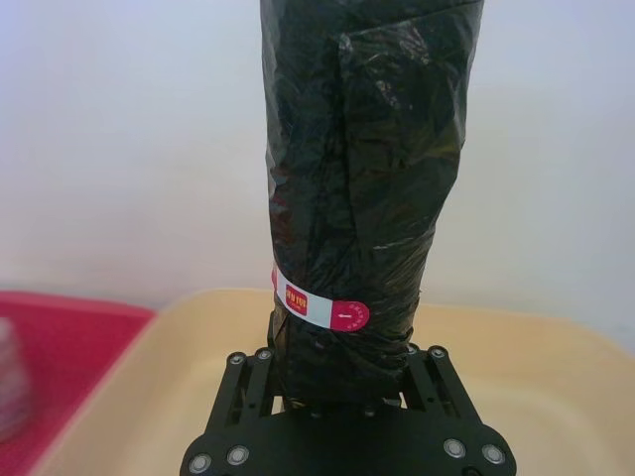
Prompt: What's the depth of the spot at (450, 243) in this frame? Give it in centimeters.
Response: 34.8 centimeters.

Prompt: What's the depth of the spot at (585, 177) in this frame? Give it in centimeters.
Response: 30.4 centimeters.

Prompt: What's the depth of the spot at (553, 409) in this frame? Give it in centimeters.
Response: 29.9 centimeters.

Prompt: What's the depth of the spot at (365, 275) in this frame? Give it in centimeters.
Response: 9.7 centimeters.

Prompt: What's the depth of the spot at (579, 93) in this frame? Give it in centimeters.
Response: 27.7 centimeters.

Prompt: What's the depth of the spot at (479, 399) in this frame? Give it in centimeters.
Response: 32.0 centimeters.

